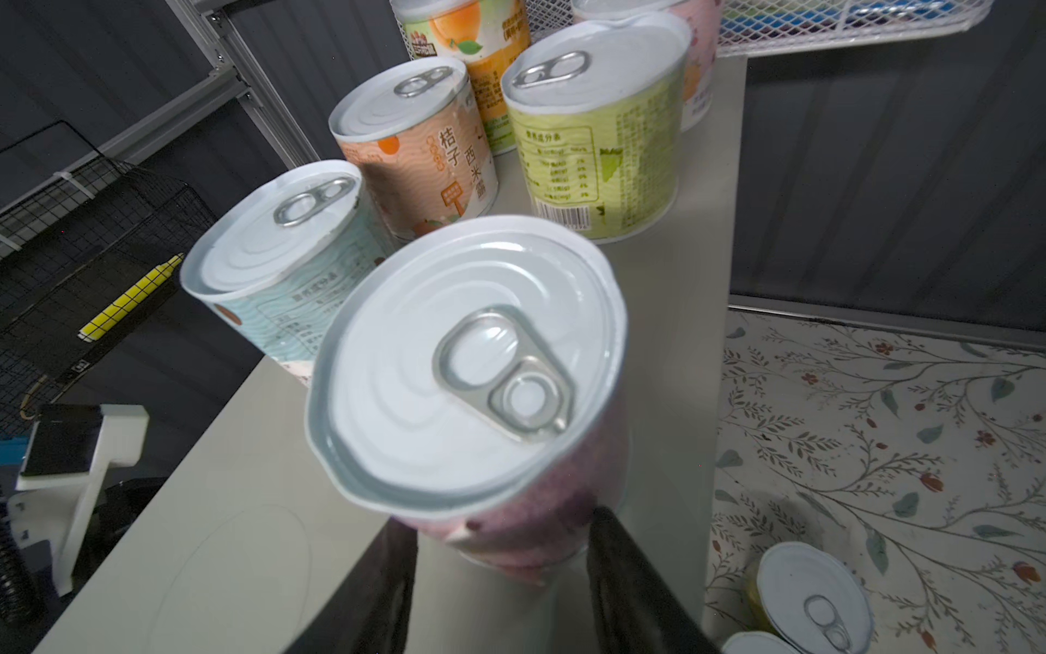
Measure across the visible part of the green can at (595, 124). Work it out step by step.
Physical span ≈ 6.8 cm
Edge pixels: (509, 118), (678, 131)
Apparent span = √((678 − 509)² + (131 − 118)²) = 169 px
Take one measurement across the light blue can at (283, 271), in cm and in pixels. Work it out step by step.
Physical span ≈ 7.3 cm
Edge pixels: (239, 331), (359, 171)
Apparent span = √((359 − 239)² + (331 − 171)²) = 200 px
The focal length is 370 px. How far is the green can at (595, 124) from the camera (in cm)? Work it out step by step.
Depth = focal length × physical span / apparent span = 370 × 6.8 / 169 = 14.9 cm
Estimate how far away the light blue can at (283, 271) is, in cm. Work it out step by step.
Depth = focal length × physical span / apparent span = 370 × 7.3 / 200 = 13.5 cm
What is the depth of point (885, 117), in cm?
33.8
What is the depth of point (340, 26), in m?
0.488
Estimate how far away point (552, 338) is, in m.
0.078
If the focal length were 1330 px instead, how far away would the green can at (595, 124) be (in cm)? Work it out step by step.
Depth = focal length × physical span / apparent span = 1330 × 6.8 / 169 = 53.5 cm
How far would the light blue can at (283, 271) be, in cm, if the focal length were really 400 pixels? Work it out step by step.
Depth = focal length × physical span / apparent span = 400 × 7.3 / 200 = 14.6 cm
